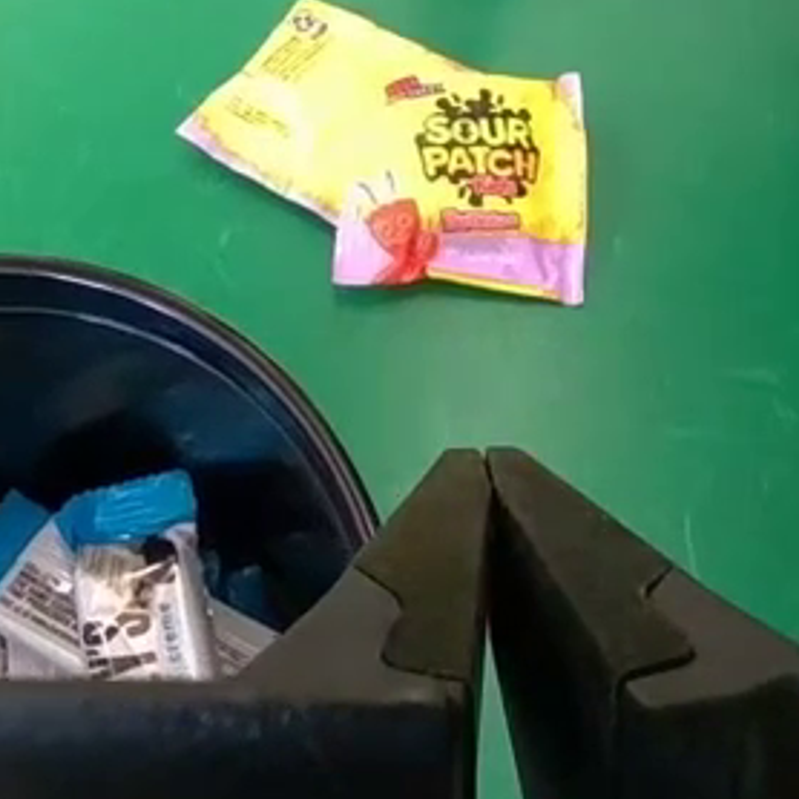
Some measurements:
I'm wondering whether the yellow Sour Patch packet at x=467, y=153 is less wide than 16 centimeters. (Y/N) Y
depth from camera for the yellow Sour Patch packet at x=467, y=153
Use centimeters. 29.0 centimeters
